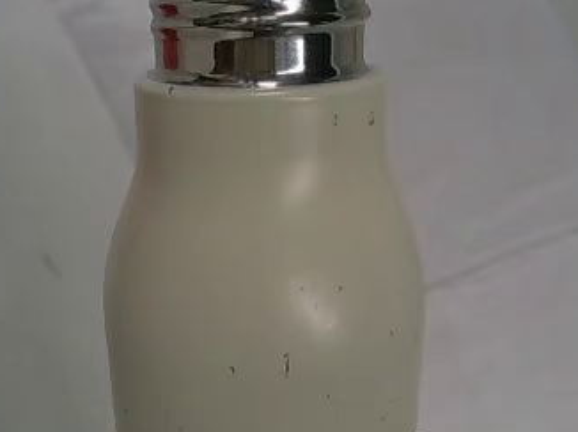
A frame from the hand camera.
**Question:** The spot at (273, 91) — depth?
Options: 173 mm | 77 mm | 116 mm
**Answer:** 116 mm

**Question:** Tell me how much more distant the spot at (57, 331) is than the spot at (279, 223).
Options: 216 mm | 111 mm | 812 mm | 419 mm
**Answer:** 216 mm

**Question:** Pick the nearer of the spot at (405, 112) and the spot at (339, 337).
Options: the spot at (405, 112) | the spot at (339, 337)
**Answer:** the spot at (339, 337)

